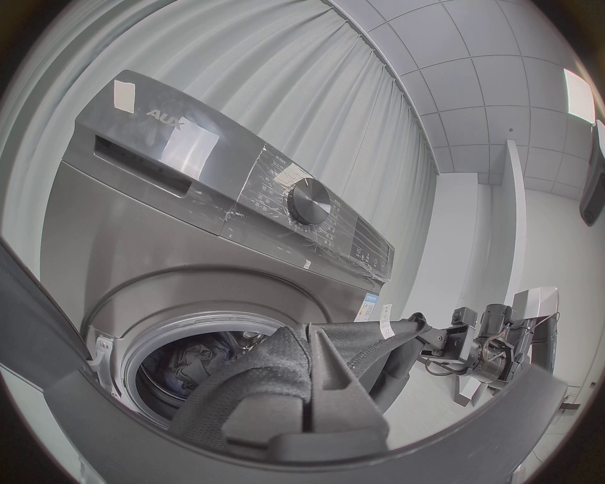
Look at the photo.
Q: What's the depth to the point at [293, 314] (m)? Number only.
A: 0.242
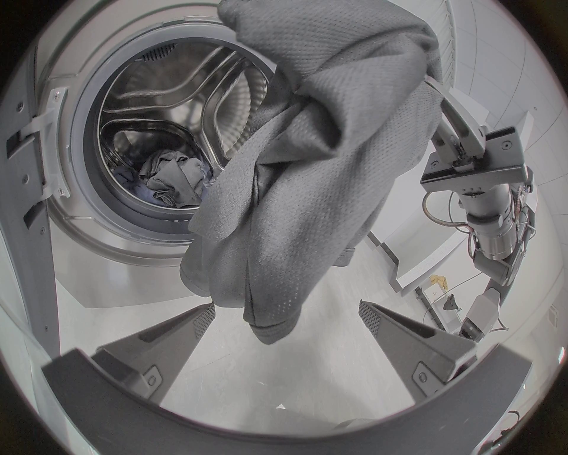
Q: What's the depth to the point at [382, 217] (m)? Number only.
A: 2.091
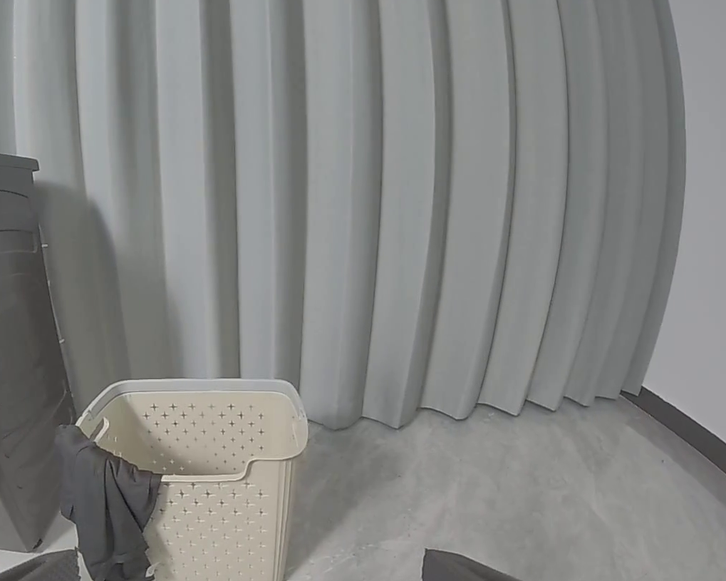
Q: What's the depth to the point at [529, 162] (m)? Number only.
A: 1.109
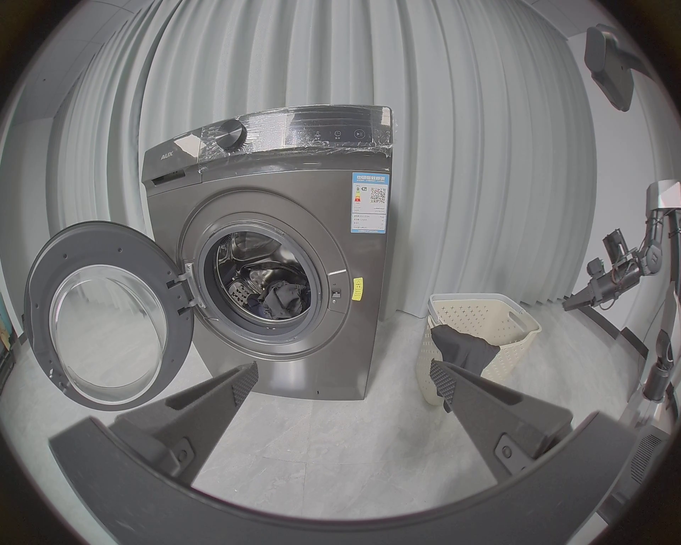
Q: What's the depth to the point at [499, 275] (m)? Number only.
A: 0.948
